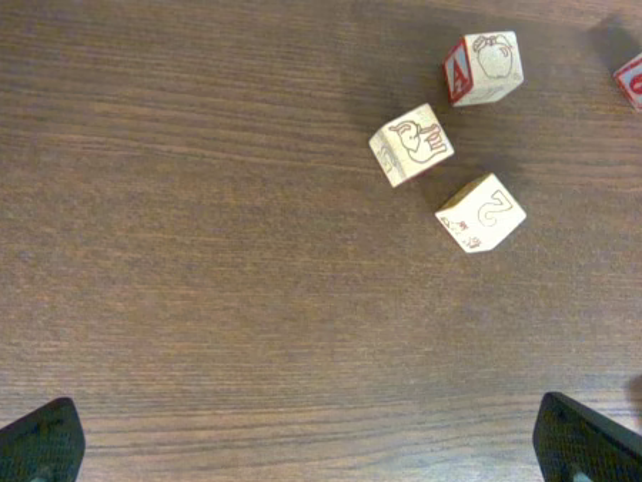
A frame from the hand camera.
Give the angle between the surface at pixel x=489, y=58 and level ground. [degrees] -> 0°.
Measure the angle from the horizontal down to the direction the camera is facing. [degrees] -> 80°.
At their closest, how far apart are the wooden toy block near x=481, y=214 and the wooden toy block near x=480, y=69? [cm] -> 4.8 centimetres.
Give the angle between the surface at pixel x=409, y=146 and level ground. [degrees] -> 4°.
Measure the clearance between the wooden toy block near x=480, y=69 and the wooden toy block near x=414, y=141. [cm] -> 2.8 centimetres.
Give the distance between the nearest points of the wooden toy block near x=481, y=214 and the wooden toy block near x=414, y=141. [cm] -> 1.8 centimetres.
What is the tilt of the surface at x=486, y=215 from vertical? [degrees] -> 87°.
